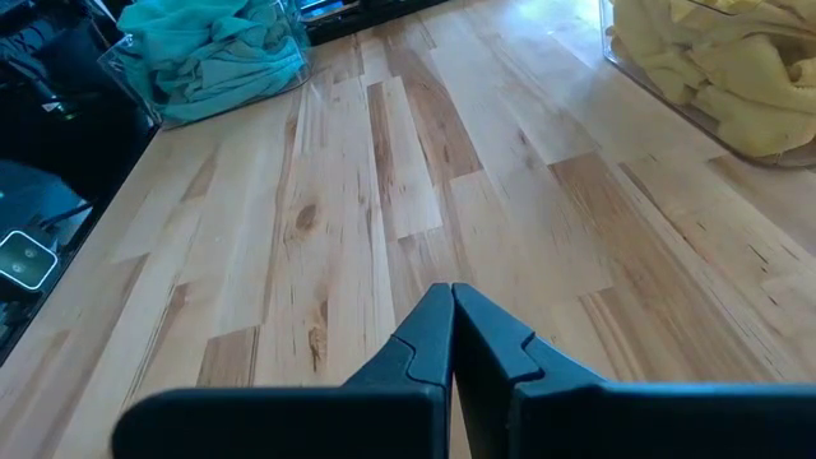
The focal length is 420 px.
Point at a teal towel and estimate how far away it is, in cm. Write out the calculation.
Pixel: (213, 56)
Edges: (123, 61), (305, 61)
Size in the image = 305 - 123 = 182 px
Actual size ≈ 22.6 cm
Distance = focal length * actual size / size in the image = 420 * 22.6 / 182 = 52.2 cm
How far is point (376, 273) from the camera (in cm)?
28.5
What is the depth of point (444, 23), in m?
0.59
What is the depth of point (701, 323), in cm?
20.2
